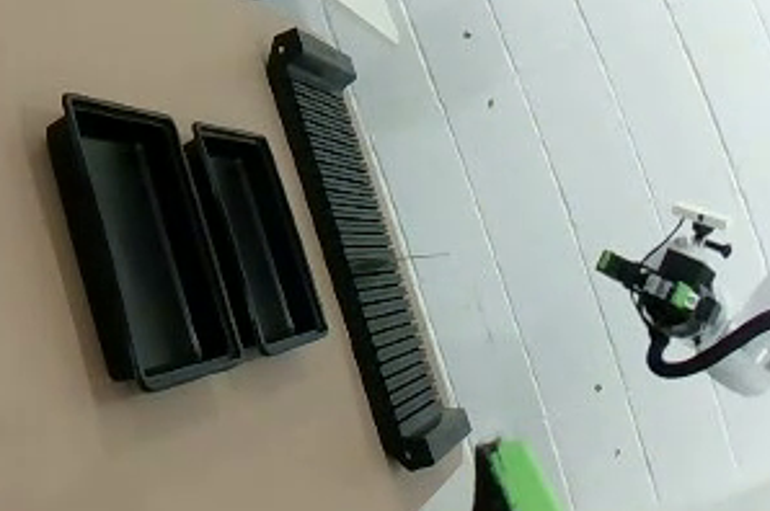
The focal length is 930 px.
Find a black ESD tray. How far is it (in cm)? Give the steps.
Location: (153, 282)
Edges: (102, 102), (180, 383)
Size in pixels = √((180 − 102)² + (383 − 102)²) = 292 px
True size ≈ 18.9 cm
Distance from the camera = focal length × true size / size in pixels = 930 × 18.9 / 292 = 60.2 cm
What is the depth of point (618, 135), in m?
1.909
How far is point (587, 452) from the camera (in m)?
1.900
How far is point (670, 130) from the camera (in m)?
1.856
